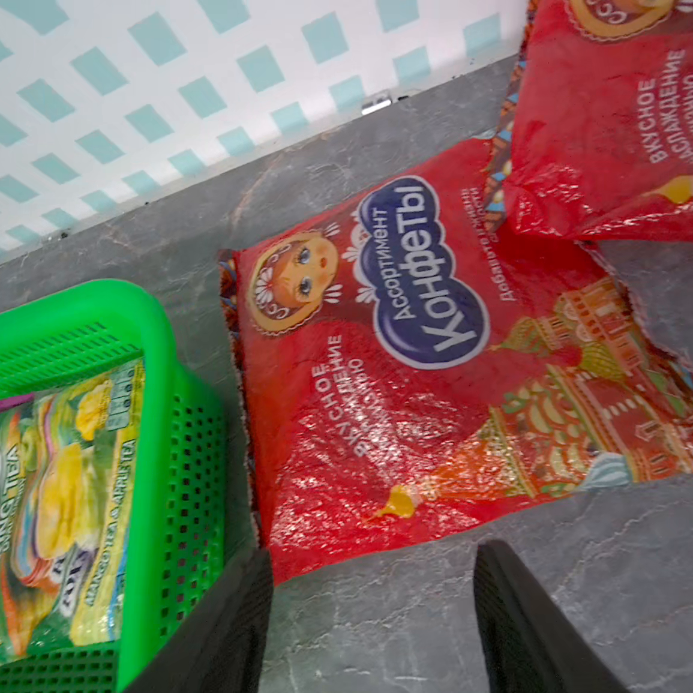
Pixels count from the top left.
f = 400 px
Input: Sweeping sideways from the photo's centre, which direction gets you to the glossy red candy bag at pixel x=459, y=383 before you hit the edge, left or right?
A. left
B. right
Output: B
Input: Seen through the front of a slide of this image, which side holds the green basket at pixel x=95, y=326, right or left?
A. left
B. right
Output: A
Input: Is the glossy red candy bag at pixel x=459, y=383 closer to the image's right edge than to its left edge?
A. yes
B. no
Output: A
